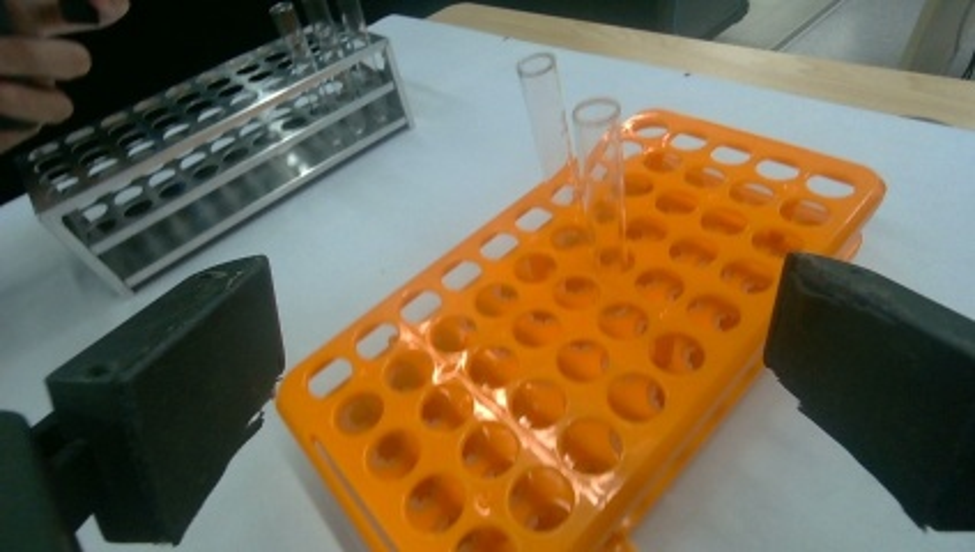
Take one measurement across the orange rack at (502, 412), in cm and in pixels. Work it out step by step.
Actual size ≈ 12.9 cm
Endpoints: (508, 207), (692, 455)
Size in the image = √((692 - 508)² + (455 - 207)²) = 309 px
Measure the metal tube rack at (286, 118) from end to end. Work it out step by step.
Actual size ≈ 24.1 cm
Endpoints: (52, 234), (398, 76)
Size in the image = √((398 - 52)² + (234 - 76)²) = 380 px
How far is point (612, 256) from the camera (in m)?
0.203
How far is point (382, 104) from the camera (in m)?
0.394
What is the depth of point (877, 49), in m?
1.645
